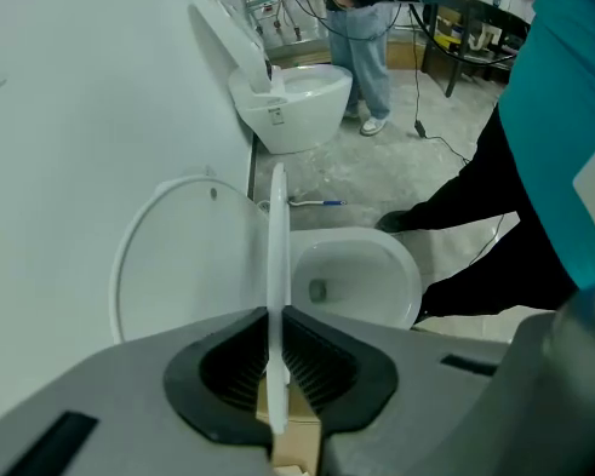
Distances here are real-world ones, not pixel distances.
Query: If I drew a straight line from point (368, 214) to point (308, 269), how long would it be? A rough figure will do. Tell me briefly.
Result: The distance is about 51cm.
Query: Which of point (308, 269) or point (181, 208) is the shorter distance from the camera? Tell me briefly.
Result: I'd say point (181, 208).
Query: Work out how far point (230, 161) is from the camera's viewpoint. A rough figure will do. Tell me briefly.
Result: About 79cm.
